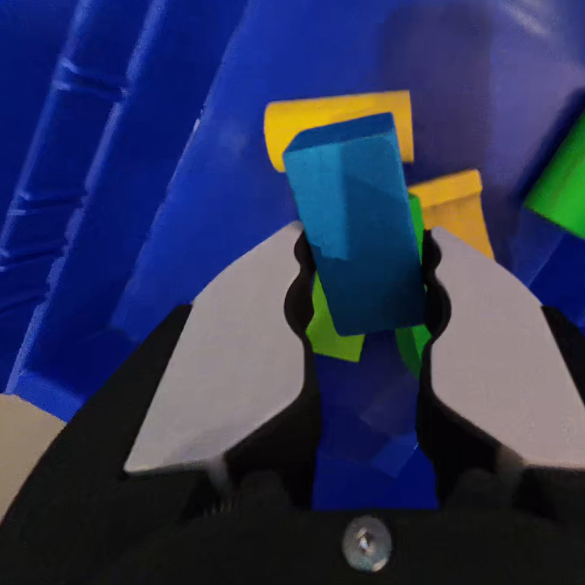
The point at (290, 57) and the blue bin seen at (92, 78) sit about 8 cm from each other.
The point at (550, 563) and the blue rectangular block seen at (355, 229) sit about 8 cm from each other.
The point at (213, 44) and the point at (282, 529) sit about 19 cm from each other.
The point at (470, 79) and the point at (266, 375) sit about 16 cm from each other.
